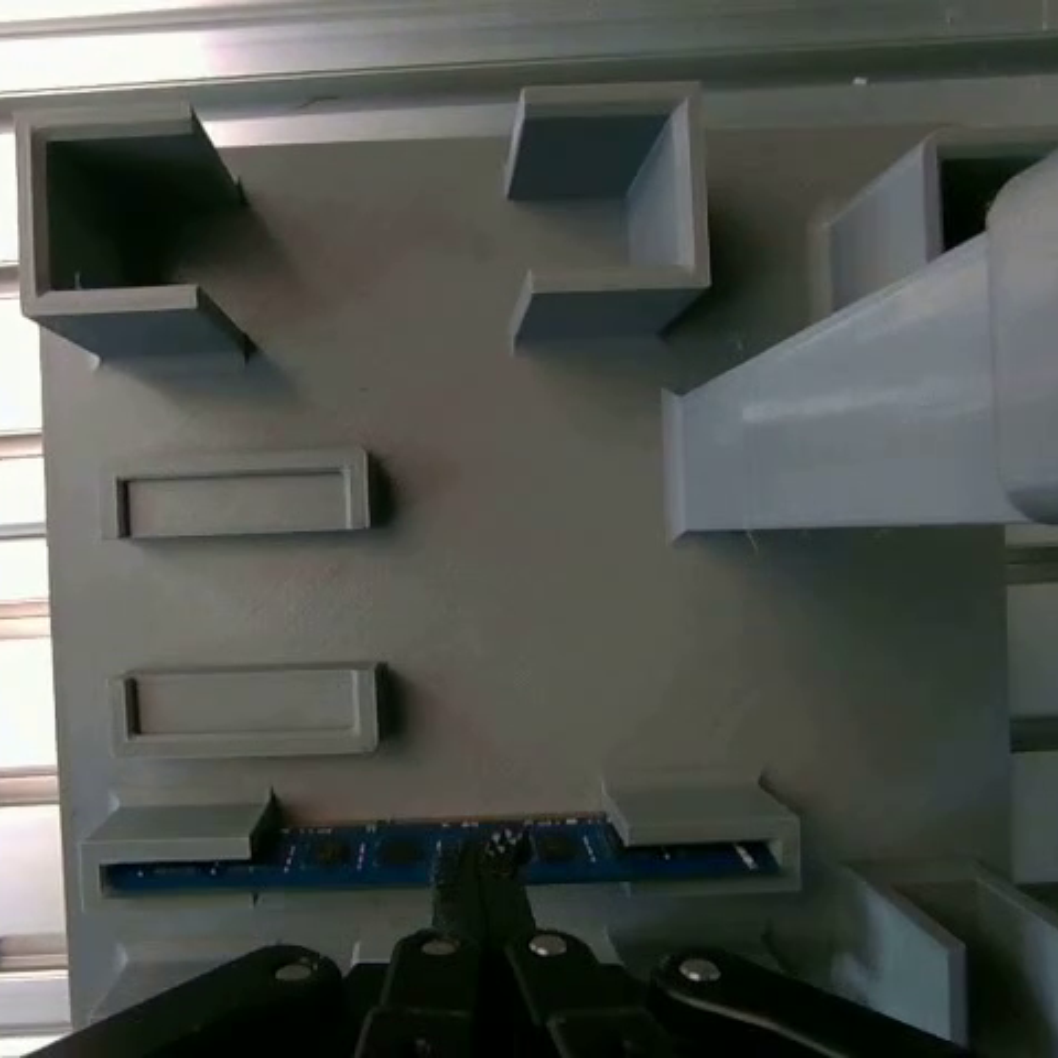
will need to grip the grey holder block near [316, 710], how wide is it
1.9 cm

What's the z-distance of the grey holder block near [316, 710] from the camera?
18.8 cm

